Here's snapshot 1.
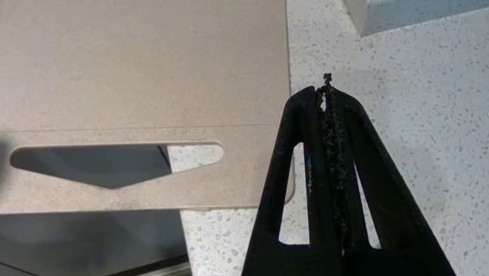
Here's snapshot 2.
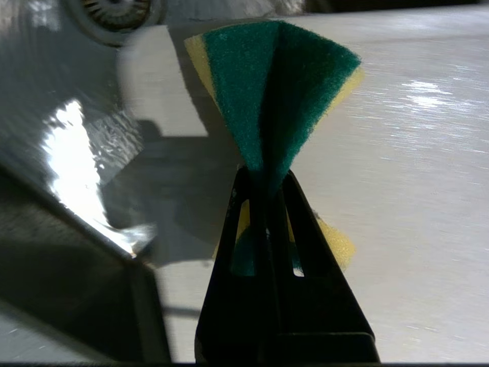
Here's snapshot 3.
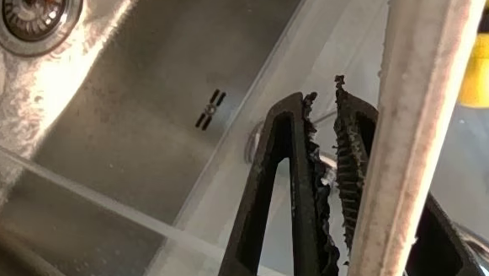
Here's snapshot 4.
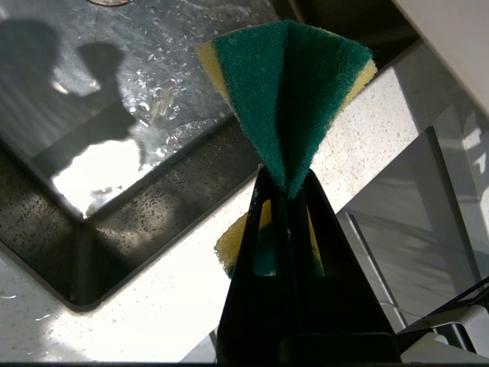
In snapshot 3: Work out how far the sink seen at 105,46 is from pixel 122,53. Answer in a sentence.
A string stretched from the sink seen at 105,46 to pixel 122,53 would measure 2.5 centimetres.
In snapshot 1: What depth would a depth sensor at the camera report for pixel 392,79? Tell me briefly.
From the lens, pixel 392,79 is about 35.7 centimetres away.
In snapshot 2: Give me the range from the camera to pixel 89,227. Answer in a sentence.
Seen from the camera, pixel 89,227 lies at a depth of 43.7 centimetres.
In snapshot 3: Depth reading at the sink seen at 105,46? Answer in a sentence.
The sink seen at 105,46 appears at a camera distance of 64.4 centimetres.
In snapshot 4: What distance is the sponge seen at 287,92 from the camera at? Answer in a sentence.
The range from the camera to the sponge seen at 287,92 is 9.7 centimetres.
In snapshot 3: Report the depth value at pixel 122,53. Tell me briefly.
The camera sees pixel 122,53 at a depth of 63.6 centimetres.
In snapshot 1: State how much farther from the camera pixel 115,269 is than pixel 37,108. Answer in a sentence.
Pixel 115,269 is more remote from the camera than pixel 37,108 by 57.9 centimetres.
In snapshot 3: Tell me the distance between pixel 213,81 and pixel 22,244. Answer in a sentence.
The actual distance between pixel 213,81 and pixel 22,244 is close to 26.2 centimetres.
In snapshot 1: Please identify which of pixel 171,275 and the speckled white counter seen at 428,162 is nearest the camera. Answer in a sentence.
Of pixel 171,275 and the speckled white counter seen at 428,162, the camera is closer to the speckled white counter seen at 428,162.
